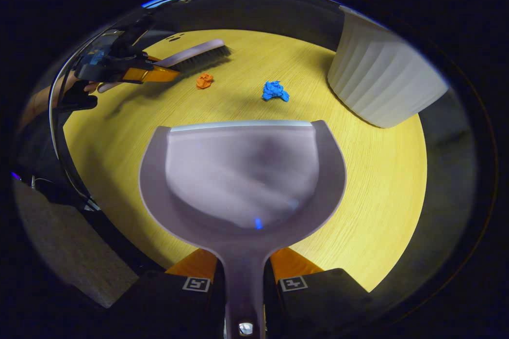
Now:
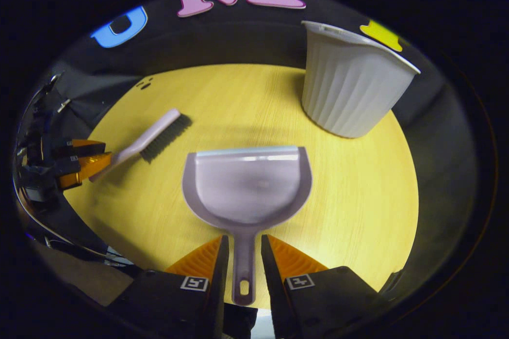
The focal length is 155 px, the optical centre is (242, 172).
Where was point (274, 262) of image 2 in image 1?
on the gripper
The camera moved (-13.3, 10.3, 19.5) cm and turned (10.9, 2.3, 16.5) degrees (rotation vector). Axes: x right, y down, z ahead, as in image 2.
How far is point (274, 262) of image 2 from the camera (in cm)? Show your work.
In image 1: it moves with the camera, so can't triangulate
Depth by eye: about 9.4 cm
